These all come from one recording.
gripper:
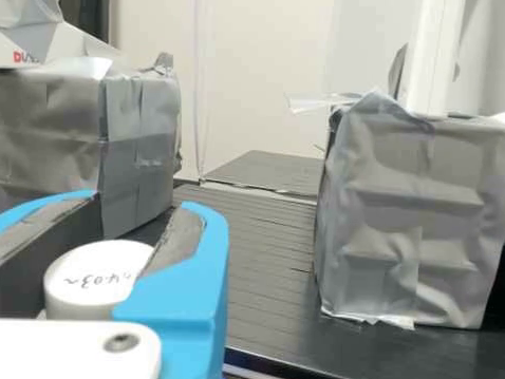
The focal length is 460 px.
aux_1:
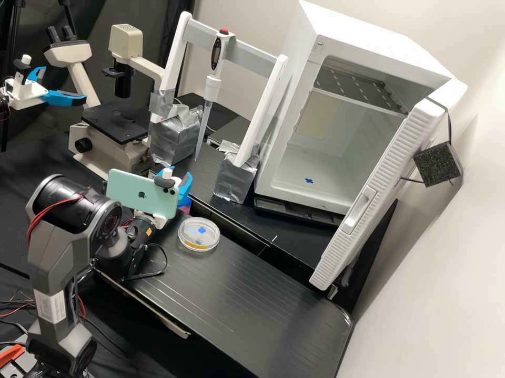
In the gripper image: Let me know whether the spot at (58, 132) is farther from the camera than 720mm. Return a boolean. False
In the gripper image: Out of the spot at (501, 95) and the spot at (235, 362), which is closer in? The spot at (235, 362)
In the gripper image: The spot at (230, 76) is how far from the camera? About 917mm
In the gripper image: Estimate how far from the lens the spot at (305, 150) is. About 900mm
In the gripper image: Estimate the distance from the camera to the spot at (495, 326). About 257mm
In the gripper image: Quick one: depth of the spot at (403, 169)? About 236mm
